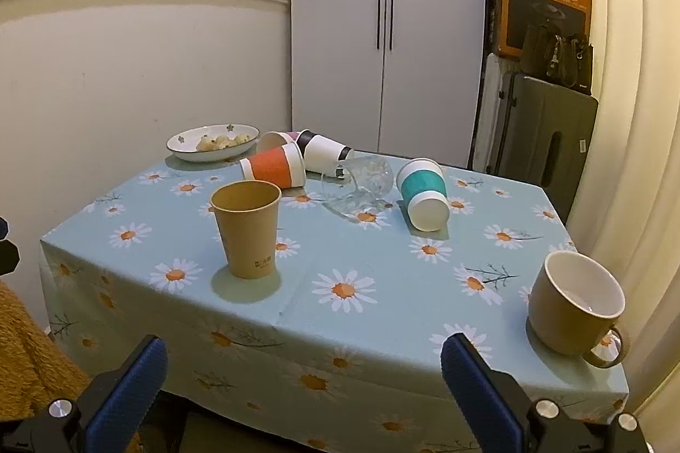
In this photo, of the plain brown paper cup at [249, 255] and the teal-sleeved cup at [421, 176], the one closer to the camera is the plain brown paper cup.
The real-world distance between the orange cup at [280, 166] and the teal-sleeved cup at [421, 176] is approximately 20.9 cm.
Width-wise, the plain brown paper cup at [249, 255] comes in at 5.7 cm.
